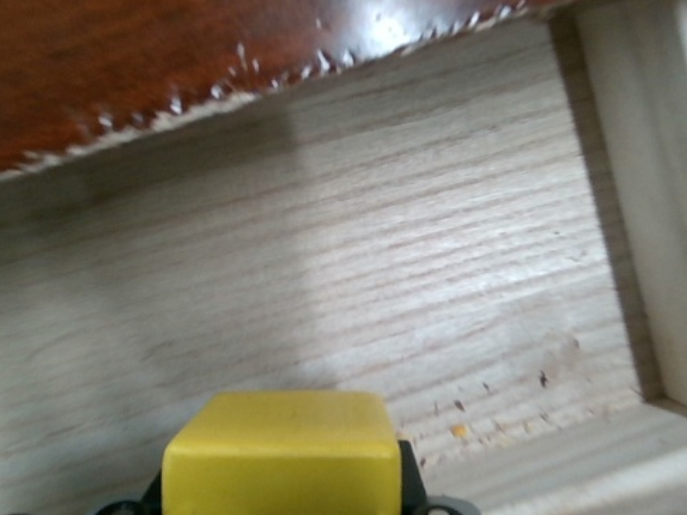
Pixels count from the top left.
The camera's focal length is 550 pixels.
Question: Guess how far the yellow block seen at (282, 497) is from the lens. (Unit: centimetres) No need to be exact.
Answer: 11 centimetres.

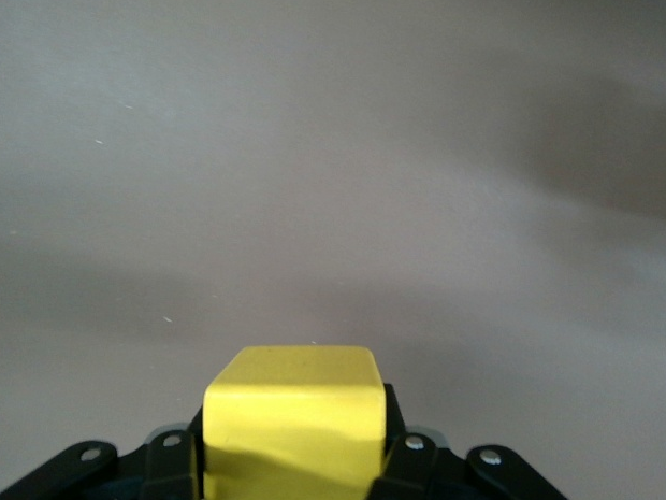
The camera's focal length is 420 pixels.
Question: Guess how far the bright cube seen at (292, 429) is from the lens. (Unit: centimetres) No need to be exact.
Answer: 11 centimetres.

